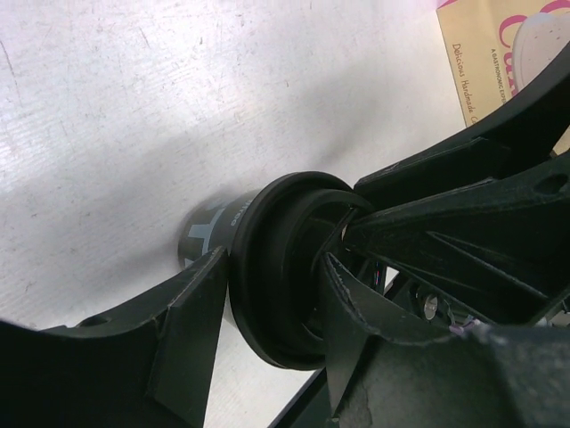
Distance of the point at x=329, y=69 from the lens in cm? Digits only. 29.4
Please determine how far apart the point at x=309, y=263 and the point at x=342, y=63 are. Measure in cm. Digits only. 22.6
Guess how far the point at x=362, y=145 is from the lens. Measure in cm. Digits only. 32.5
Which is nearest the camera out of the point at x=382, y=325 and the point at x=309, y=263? point at x=382, y=325
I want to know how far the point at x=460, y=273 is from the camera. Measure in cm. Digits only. 14.7
